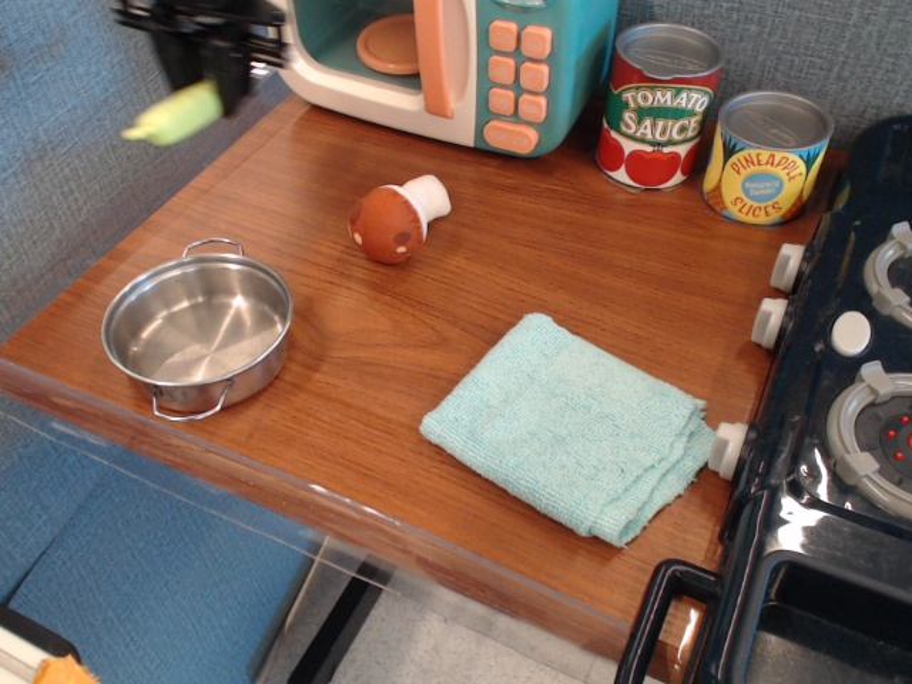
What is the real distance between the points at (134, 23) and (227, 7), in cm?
6.5
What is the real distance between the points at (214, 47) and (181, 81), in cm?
4.4
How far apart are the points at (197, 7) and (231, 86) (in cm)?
4.4
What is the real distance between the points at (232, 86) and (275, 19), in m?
0.049
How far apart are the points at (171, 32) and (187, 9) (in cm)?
2.6
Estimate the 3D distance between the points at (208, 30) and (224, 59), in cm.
1.9
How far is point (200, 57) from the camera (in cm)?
49.8
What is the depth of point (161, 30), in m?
0.459
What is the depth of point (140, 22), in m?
0.472
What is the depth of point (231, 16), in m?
0.442
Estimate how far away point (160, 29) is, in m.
0.459
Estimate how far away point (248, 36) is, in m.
0.462
